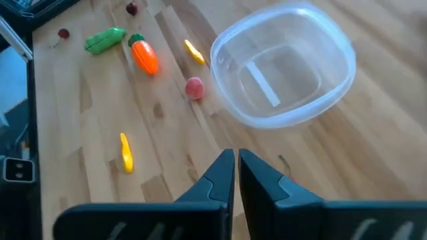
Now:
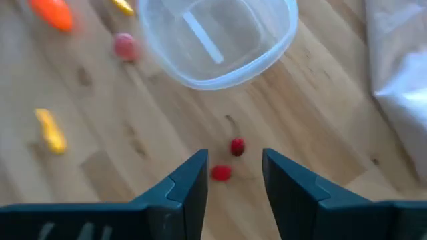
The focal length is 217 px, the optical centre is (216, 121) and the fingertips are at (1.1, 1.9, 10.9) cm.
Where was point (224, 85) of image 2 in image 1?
[279, 125]
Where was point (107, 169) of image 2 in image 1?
[162, 192]
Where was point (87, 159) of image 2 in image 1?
[148, 181]
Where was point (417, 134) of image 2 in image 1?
out of view
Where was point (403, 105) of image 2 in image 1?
out of view
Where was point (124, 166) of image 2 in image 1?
[178, 192]
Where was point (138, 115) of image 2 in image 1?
[197, 146]
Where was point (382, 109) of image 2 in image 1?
out of view
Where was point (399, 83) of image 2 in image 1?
out of view
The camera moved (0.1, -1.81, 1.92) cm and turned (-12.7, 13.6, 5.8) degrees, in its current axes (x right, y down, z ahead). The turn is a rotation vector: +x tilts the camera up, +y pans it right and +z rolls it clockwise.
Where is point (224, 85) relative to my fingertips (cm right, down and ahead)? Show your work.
In image 1: (279, 125)
Lens distortion: small
With the camera's turn undone = (279, 125) rotated by (12.7, -13.6, -5.8) degrees = (224, 73)
Parallax in y = 73 - 85 = -12 px
Pixels from centre = 73 - 121 = -48 px
Depth = (focal length · move down - pixels from centre · move ahead) / parallax = (217 · (-1.81) - (-48) · 1.92) / (-12) = (-392.77 - (-92.16)) / (-12) = -300.61 / (-12) = 25.1 cm
Right of the camera = (x - centre x) · depth / focal length = (224 - 216) · 25.1 / 217 = 0.9 cm
Down from the camera = (y - centre y) · depth / focal length = (85 - 121) · 25.1 / 217 = -4.2 cm
Offset = (right, down, depth) - fingertips = (0.9, -4.2, 25.1) - (1.1, 1.9, 10.9) = (-0.2, -6.1, 14.2) cm
Between the fingers? no
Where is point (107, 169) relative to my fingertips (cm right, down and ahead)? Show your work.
In image 1: (162, 192)
Lens distortion: small
With the camera's turn undone = (162, 192) rotated by (12.7, -13.6, -5.8) degrees = (113, 153)
Parallax in y = 153 - 169 = -16 px
Pixels from centre = 153 - 121 = 32 px
Depth = (focal length · move down - pixels from centre · move ahead) / parallax = (217 · (-1.81) - 32 · 1.92) / (-16) = (-392.77 - 61.44) / (-16) = -454.21 / (-16) = 28.4 cm
Right of the camera = (x - centre x) · depth / focal length = (107 - 216) · 28.4 / 217 = -14.3 cm
Down from the camera = (y - centre y) · depth / focal length = (169 - 121) · 28.4 / 217 = 6.3 cm
Offset = (right, down, depth) - fingertips = (-14.3, 6.3, 28.4) - (1.1, 1.9, 10.9) = (-15.4, 4.4, 17.5) cm
Between the fingers? no
